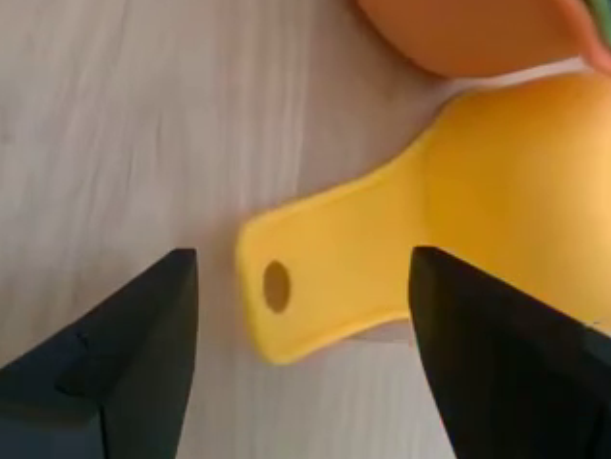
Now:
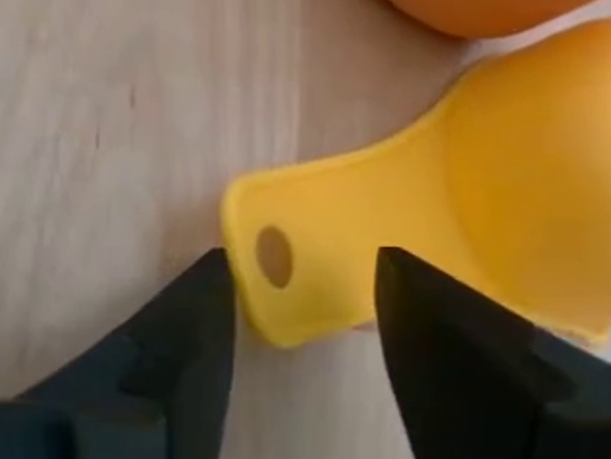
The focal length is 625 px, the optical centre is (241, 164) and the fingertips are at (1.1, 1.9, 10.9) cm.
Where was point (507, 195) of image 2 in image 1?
[474, 228]
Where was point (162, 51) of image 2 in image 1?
[185, 92]
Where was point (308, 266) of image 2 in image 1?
[303, 292]
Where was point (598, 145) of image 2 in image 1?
[553, 199]
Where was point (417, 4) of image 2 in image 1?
[410, 45]
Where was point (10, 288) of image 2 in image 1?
[55, 310]
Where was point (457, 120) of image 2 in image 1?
[436, 154]
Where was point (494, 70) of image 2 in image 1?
[470, 111]
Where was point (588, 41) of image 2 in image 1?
[555, 101]
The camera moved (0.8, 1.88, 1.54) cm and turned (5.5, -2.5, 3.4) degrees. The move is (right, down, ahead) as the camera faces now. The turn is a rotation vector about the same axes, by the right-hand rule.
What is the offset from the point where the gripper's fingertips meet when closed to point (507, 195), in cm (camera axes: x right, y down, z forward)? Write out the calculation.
Same point in image 1: (474, 228)
Lens distortion: small
Without the rotation = (474, 228) rotated by (-5.5, 2.5, -3.4) degrees = (514, 276)
Disparity in y = 276 − 195 = 81 px
Pixels from centre = 276 − 164 = 112 px
Depth = (focal length × move down − pixels from centre × move ahead) ÷ disparity = (625 × 1.88 − 112 × 1.54) ÷ 81 = (1175 − 172.48) ÷ 81 = 1002.52 ÷ 81 = 12.4 cm
Right of the camera = (x − centre x) × depth ÷ focal length = (507 − 241) × 12.4 ÷ 625 = 5.3 cm
Down from the camera = (y − centre y) × depth ÷ focal length = (195 − 164) × 12.4 ÷ 625 = 0.6 cm
From the fingertips = (right, down, depth) − fingertips = (5.3, 0.6, 12.4) − (1.1, 1.9, 10.9) = (4.2, -1.3, 1.5) cm
Would closing now pinch that exact spot? no
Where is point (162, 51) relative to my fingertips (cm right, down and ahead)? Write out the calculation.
Same point in image 1: (185, 92)
Lens distortion: small
Without the rotation = (185, 92) rotated by (-5.5, 2.5, -3.4) degrees = (210, 155)
Disparity in y = 155 − 51 = 104 px
Pixels from centre = 155 − 164 = -9 px
Depth = (focal length × move down − pixels from centre × move ahead) ÷ disparity = (625 × 1.88 − (-9) × 1.54) ÷ 104 = (1175 − (-13.86)) ÷ 104 = 1188.86 ÷ 104 = 11.4 cm
Right of the camera = (x − centre x) × depth ÷ focal length = (162 − 241) × 11.4 ÷ 625 = -1.4 cm
Down from the camera = (y − centre y) × depth ÷ focal length = (51 − 164) × 11.4 ÷ 625 = -2.1 cm
From the fingertips = (right, down, depth) − fingertips = (-1.4, -2.1, 11.4) − (1.1, 1.9, 10.9) = (-2.5, -4.0, 0.5) cm
Would closing now pinch that exact spot? no
